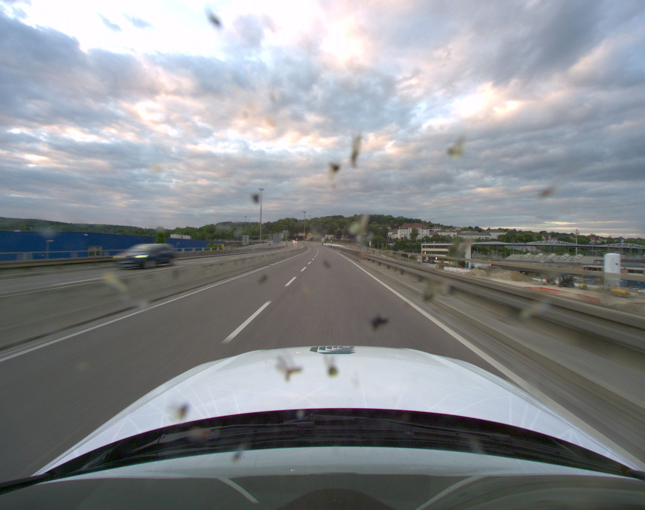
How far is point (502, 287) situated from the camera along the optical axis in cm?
472

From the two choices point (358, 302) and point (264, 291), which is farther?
point (264, 291)

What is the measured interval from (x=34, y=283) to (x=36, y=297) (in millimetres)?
7950

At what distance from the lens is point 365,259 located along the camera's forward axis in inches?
926

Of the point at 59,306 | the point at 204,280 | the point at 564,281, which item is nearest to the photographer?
the point at 59,306

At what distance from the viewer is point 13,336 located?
4714 millimetres

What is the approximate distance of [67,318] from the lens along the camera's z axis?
5.79 meters

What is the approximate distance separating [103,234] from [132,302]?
72.5 m

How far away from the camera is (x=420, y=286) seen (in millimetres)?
8519

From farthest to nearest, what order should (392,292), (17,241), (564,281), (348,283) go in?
(564,281) → (17,241) → (348,283) → (392,292)

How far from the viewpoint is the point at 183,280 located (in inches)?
422

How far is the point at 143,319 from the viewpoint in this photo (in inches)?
235

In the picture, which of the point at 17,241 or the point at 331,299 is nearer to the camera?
the point at 331,299

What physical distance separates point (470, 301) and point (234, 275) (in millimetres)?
11478

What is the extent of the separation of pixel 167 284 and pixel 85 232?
6576 centimetres

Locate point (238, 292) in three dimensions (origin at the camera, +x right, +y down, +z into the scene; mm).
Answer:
(-2780, 1231, 9186)

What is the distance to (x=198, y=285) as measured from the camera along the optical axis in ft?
34.5

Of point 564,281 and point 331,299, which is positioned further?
point 564,281

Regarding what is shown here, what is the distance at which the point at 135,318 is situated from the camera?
19.9 feet

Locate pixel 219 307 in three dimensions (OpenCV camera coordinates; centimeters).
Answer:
(-259, 129, 702)

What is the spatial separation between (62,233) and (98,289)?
70.1 metres

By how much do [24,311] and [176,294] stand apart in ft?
12.5

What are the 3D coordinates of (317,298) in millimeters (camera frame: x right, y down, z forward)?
(-134, 1225, 7865)
